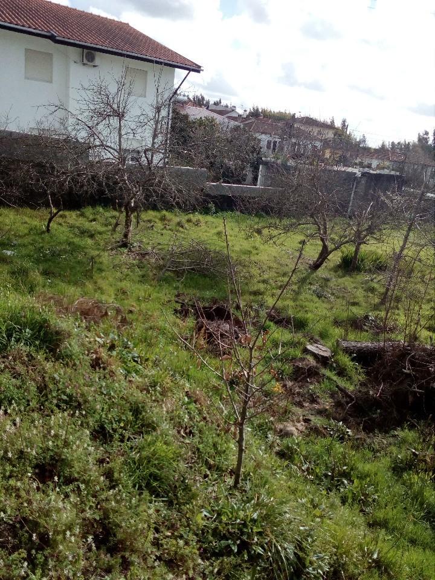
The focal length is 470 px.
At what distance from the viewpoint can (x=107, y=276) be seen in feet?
29.6

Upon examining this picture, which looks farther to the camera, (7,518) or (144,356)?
(144,356)

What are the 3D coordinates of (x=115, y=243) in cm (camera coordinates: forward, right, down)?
(1108, -241, -109)

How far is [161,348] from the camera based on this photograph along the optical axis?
6027 millimetres

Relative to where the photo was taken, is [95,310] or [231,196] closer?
[95,310]

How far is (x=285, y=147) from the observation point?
2844cm

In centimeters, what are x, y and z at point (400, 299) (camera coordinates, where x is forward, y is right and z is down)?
(1072, 420, 23)

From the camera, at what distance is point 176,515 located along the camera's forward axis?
352cm

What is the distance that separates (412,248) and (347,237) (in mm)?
4157

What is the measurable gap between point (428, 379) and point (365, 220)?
6.66 meters

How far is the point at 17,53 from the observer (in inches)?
709

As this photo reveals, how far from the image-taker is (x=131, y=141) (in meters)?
16.8

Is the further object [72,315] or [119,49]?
[119,49]

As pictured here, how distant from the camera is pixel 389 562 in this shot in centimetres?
380

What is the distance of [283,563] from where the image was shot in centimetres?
341

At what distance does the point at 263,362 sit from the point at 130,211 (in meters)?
5.51

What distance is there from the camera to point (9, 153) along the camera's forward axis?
485 inches

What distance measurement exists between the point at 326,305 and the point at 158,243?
440 centimetres

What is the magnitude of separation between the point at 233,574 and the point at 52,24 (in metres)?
21.0

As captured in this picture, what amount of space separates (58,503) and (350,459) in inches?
130

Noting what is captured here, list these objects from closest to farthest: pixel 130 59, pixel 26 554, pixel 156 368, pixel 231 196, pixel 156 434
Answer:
pixel 26 554
pixel 156 434
pixel 156 368
pixel 231 196
pixel 130 59

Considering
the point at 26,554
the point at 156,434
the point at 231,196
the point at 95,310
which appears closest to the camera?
the point at 26,554

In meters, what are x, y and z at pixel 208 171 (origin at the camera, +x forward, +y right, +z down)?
(16.86, -0.34, -4.28)
